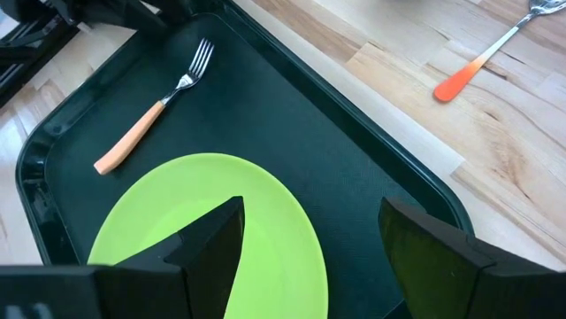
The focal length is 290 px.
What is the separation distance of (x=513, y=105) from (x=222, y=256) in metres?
0.280

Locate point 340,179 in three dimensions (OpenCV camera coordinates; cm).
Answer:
(5.0, 1.7, 26.8)

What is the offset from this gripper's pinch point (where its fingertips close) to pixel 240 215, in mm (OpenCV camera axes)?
(-26, 0, -12)

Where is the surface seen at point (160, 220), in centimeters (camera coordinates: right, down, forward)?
(-13.5, 6.2, 30.3)

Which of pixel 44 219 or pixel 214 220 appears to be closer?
pixel 214 220

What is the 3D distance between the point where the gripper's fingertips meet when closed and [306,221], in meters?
0.138

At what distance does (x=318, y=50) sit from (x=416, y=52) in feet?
0.332

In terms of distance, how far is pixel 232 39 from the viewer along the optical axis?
0.356 meters

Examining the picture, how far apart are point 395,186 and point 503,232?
86 mm

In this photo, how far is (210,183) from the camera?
0.292m

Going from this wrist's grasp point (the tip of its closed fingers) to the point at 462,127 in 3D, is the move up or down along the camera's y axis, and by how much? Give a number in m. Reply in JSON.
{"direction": "up", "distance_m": 0.049}

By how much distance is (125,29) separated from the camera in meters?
0.419

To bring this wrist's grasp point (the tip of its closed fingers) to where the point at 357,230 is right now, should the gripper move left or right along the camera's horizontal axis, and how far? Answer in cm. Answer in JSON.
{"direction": "right", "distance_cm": 5.1}

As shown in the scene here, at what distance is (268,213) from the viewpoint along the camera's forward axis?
26.6cm

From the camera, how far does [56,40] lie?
0.434 metres

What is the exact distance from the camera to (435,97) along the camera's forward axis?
26.6 centimetres

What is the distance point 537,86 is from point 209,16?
0.368 m

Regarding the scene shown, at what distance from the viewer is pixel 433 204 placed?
23.1 centimetres

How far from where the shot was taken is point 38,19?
43.5 cm

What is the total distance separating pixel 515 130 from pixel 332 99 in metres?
0.157

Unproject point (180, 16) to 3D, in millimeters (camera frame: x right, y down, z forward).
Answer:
(-116, -158, 310)

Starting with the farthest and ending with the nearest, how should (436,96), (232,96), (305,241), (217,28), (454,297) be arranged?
(217,28)
(232,96)
(436,96)
(305,241)
(454,297)

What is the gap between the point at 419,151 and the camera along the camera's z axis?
25.7 cm

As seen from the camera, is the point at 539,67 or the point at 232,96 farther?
the point at 232,96

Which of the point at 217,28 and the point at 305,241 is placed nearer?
the point at 305,241

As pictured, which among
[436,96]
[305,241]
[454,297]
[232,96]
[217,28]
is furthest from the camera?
[217,28]
